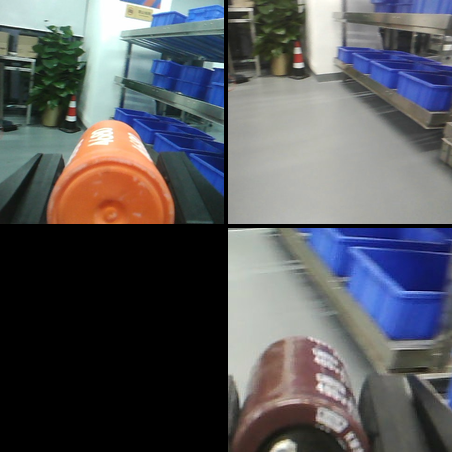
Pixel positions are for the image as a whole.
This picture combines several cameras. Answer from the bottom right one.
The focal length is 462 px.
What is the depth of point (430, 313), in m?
1.332
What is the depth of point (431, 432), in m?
0.097
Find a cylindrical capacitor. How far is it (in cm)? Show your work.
Position in the image: (298, 434)
Opposite edges: (235, 429), (363, 429)
Size in the image = 363 - 235 = 128 px
True size ≈ 2.9 cm
Depth = focal length × true size / size in the image = 462 × 2.9 / 128 = 10.5 cm
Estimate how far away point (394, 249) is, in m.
1.596
